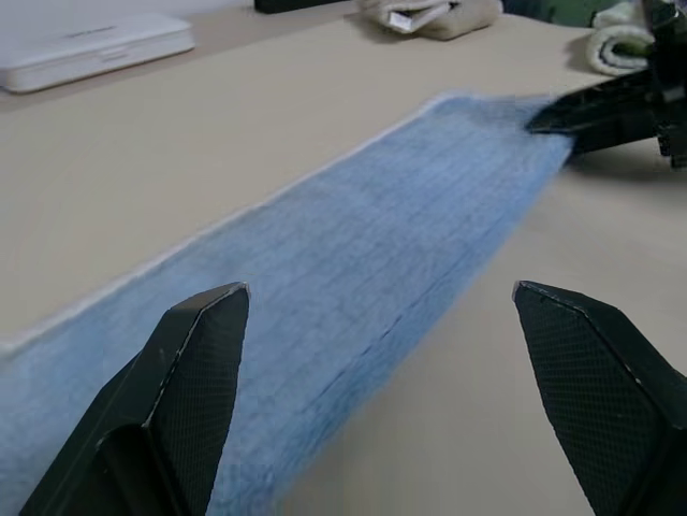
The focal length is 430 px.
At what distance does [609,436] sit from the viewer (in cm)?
6.8

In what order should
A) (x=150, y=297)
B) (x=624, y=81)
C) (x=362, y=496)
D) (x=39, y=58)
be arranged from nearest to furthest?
(x=362, y=496) < (x=150, y=297) < (x=624, y=81) < (x=39, y=58)

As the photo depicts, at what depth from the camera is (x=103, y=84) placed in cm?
40.3

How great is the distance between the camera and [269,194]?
24.8 centimetres

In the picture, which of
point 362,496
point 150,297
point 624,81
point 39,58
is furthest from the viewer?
point 39,58

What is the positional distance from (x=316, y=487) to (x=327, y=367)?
0.040m

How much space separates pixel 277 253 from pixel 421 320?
7.5 cm

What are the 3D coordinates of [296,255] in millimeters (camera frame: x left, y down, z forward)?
(22, -2, 200)

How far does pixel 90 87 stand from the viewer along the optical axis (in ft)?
1.298

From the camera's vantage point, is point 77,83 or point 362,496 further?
point 77,83

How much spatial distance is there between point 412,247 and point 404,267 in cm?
1.5

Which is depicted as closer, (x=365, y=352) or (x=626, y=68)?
(x=365, y=352)

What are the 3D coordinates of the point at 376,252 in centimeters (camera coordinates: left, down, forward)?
(-1.6, -0.4, 20.1)

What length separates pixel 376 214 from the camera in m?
0.224

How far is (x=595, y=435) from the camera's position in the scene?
0.235 feet

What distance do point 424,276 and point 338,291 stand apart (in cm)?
3.9

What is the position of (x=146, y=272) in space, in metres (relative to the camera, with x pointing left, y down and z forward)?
(0.092, 0.006, 0.198)

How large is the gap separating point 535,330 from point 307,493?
0.267ft

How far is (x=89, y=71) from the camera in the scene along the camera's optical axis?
0.412 m

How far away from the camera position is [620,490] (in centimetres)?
6.5

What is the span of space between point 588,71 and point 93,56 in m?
0.487

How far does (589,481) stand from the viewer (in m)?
0.073

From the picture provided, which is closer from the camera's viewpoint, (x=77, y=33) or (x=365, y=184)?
(x=365, y=184)
